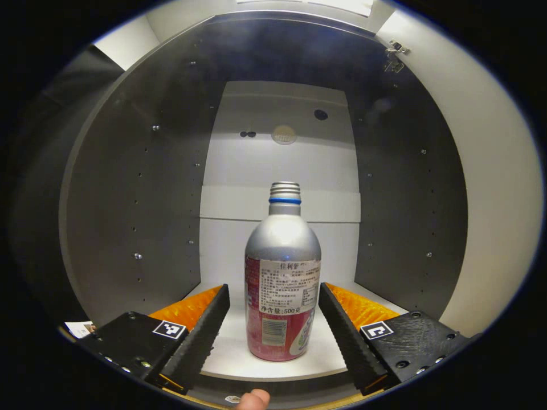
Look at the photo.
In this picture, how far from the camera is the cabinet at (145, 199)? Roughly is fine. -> 0.16m
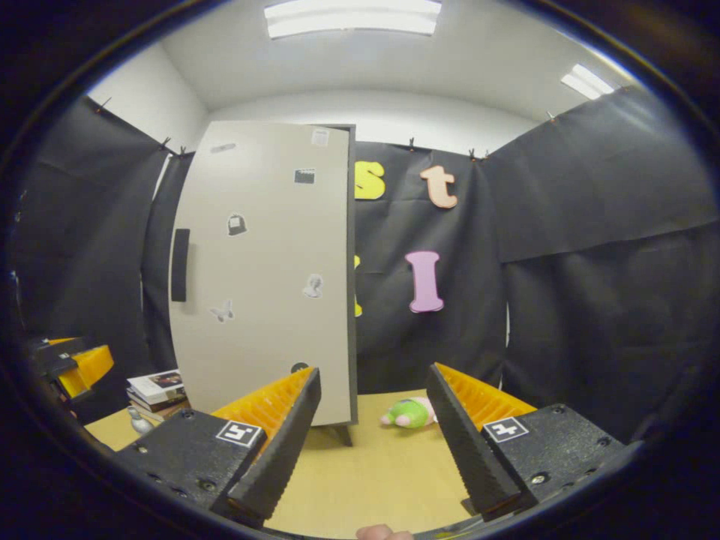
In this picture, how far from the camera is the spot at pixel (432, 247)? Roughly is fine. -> 0.92m
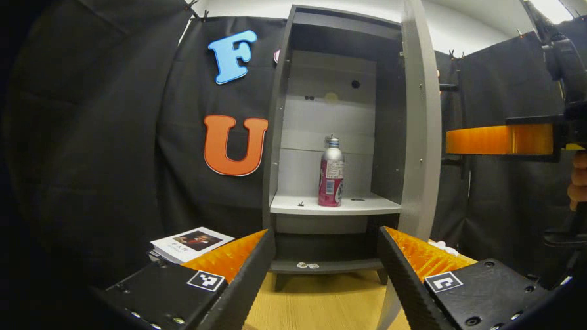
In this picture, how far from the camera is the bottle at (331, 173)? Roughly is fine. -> 0.50m
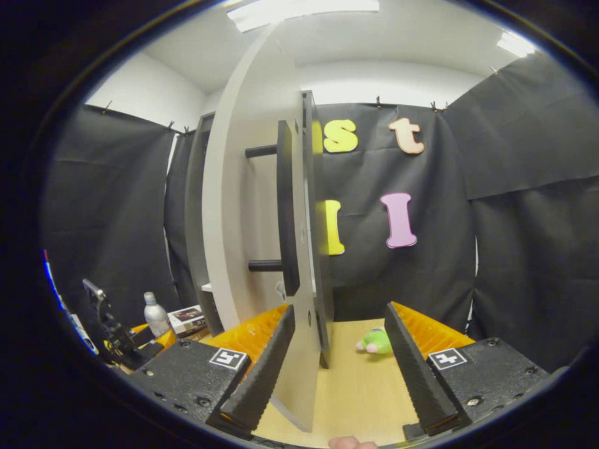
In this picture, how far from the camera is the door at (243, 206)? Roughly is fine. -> 0.13m
